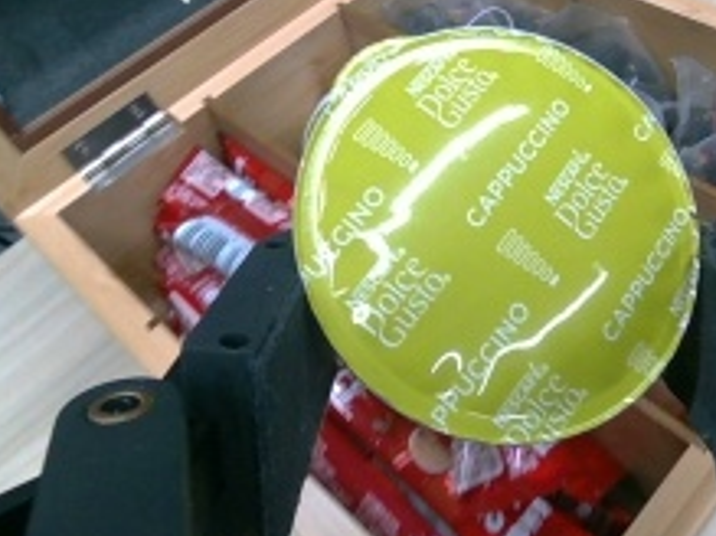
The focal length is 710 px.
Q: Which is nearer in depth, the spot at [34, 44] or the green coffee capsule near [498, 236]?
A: green coffee capsule near [498, 236]
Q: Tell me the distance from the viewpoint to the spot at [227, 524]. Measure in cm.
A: 7.8
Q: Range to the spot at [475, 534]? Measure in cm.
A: 17.6
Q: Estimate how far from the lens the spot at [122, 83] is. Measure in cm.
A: 27.4
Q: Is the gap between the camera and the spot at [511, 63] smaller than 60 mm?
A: No.
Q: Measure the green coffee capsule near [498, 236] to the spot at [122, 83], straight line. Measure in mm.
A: 228
